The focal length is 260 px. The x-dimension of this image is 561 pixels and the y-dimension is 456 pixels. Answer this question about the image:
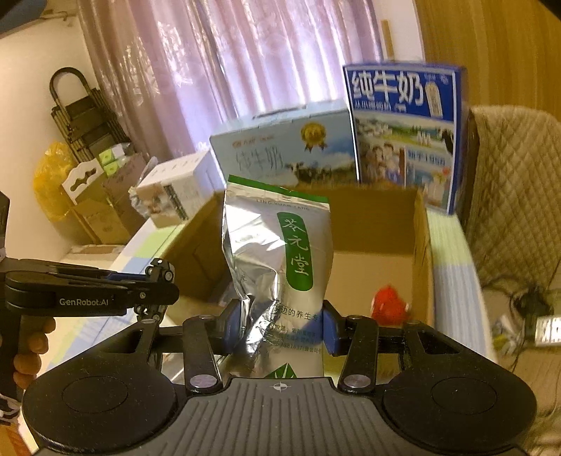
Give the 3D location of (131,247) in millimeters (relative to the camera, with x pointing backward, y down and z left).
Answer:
(-627, 13, 401)

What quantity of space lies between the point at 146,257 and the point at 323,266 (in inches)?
22.11

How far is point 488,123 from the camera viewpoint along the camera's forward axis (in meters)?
0.359

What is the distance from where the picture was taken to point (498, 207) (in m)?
0.444

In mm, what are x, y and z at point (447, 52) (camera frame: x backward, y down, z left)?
(-337, -380, -333)

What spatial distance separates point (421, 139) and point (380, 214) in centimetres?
17.6

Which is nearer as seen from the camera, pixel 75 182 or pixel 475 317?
pixel 475 317

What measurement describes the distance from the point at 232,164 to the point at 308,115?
0.181 meters

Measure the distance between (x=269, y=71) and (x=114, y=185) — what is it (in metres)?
0.985

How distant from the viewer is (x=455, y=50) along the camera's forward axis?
32.7 centimetres

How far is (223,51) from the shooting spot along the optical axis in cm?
111.7

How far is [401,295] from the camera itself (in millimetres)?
344

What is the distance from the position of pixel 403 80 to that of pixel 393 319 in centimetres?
36.9

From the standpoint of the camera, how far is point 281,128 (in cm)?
44.6

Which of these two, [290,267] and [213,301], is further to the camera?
[213,301]

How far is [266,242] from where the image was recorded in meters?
0.132

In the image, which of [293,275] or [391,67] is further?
[391,67]

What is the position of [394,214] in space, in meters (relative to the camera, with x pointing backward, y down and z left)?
(-0.346, -0.040, -0.161)

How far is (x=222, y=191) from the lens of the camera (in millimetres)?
429

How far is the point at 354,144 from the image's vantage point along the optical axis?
451mm

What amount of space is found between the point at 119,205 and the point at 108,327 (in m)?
0.867

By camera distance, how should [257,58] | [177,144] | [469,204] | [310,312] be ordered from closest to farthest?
[310,312], [469,204], [257,58], [177,144]

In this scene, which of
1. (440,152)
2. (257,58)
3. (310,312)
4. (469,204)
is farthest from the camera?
(257,58)
